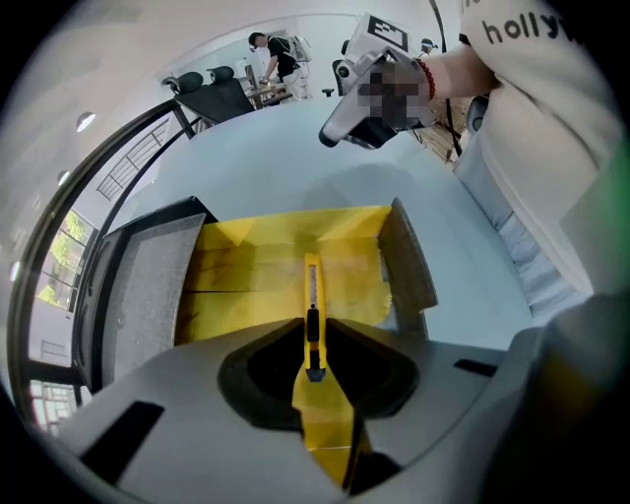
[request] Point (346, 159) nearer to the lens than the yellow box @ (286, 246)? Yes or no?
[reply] no
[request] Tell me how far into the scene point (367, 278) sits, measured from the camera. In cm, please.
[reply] Close to 13.1 centimetres.
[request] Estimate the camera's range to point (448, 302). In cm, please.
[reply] It's about 11.1 centimetres away.
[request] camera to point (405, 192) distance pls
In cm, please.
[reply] Approximately 18.0 centimetres.
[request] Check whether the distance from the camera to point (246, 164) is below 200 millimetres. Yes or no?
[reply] no
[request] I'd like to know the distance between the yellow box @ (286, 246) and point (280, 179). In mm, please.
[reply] About 125 millimetres, straight-line.
